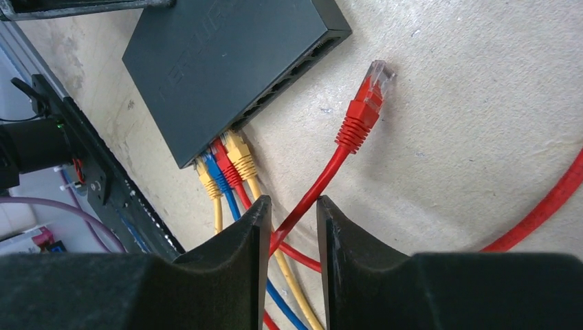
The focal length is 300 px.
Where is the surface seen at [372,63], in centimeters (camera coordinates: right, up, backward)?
(3.5, 4.9, -13.9)

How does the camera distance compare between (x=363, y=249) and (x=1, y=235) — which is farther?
(x=1, y=235)

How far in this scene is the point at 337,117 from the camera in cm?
16.6

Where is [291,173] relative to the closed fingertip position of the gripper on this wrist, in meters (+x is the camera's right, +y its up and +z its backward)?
(-0.002, 0.023, -0.050)

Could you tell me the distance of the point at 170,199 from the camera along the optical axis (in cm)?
30.7

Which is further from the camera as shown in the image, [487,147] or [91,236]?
[91,236]

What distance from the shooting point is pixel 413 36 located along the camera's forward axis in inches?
5.16

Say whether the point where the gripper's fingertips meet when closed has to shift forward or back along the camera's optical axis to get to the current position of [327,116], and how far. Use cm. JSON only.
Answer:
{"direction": "forward", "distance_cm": 2.1}

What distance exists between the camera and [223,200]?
0.25 m

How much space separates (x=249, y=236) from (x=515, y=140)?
0.370ft

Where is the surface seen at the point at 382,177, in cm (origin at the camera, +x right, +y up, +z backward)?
(4.6, -0.4, -16.1)

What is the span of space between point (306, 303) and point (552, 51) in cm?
20.6

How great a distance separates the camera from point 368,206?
0.17 metres

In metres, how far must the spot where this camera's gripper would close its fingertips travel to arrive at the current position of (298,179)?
0.05

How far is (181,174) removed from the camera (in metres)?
0.28

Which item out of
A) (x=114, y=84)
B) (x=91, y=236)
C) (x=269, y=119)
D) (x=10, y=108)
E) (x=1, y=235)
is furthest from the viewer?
(x=1, y=235)

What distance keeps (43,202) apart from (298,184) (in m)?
0.32

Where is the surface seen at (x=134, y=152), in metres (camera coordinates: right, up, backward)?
(-0.178, 0.018, -0.324)

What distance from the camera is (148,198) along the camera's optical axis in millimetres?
338

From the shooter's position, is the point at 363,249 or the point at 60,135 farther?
the point at 60,135

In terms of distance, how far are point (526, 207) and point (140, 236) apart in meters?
0.39

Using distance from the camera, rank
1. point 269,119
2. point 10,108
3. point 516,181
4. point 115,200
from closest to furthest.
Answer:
point 516,181 → point 269,119 → point 115,200 → point 10,108

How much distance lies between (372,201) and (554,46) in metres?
0.10

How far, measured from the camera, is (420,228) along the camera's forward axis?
157mm

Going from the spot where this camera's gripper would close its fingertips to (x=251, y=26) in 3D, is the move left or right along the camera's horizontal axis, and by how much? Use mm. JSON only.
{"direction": "left", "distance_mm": 21}

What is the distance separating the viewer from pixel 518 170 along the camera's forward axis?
12.3cm

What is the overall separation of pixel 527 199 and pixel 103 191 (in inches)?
16.97
